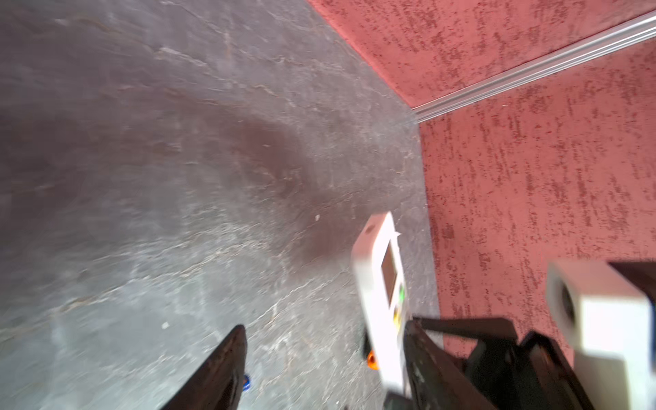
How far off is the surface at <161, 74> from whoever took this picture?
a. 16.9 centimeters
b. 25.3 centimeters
a. 16.9 centimeters
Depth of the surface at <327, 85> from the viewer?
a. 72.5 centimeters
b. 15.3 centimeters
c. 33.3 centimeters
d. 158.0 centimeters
c. 33.3 centimeters
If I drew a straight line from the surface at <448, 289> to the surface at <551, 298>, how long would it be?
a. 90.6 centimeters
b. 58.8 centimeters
b. 58.8 centimeters
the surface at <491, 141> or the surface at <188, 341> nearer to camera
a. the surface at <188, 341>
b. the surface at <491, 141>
a. the surface at <188, 341>
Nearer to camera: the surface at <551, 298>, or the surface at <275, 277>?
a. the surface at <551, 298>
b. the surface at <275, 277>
a. the surface at <551, 298>
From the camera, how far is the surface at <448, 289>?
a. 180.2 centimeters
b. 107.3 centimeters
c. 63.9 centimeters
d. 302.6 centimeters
c. 63.9 centimeters
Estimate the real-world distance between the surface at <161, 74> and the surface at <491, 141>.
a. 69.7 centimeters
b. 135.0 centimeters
a. 69.7 centimeters
